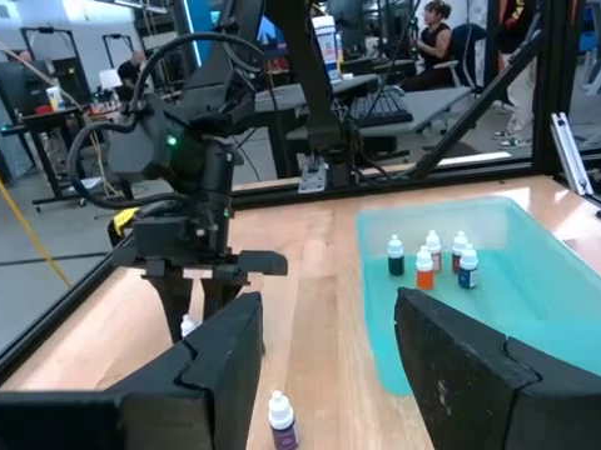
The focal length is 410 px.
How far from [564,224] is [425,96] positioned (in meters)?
0.846

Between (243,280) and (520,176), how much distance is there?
58.5cm

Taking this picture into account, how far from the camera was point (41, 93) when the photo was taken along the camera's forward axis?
3.697m

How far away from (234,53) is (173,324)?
0.296 metres

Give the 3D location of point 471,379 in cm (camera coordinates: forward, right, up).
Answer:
(6.9, 2.9, -2.6)

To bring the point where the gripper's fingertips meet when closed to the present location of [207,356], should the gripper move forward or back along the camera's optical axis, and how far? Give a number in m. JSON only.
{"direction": "back", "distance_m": 0.042}

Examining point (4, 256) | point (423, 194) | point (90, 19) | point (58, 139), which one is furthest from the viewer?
point (90, 19)

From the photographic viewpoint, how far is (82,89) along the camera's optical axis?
425.9 cm

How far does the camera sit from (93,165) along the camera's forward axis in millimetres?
4429

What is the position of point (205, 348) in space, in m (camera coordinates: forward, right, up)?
(0.071, -0.017, -0.022)

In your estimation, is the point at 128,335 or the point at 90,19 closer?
the point at 128,335

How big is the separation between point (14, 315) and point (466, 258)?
2.691 m

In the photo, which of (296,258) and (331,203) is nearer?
(296,258)

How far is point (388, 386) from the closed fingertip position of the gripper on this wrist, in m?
0.253

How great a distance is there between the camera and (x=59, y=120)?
3586mm

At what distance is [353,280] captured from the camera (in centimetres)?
49.6

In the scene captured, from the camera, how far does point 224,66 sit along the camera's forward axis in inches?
17.31

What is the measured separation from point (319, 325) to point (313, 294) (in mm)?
63

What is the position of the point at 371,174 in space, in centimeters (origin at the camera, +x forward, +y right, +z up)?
(80.8, 13.9, 10.0)

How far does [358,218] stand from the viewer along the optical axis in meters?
0.511

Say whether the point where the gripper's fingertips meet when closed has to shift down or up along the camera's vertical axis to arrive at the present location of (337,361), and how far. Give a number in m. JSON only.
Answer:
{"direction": "down", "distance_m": 0.105}

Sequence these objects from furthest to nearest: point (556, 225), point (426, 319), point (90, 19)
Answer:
1. point (90, 19)
2. point (556, 225)
3. point (426, 319)

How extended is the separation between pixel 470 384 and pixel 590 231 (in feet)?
1.841

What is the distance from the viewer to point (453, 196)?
0.695m

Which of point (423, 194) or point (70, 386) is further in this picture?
point (423, 194)

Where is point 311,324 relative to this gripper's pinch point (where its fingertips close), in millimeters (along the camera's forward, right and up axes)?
(319, 4, -85)

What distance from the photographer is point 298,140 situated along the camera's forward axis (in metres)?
1.140
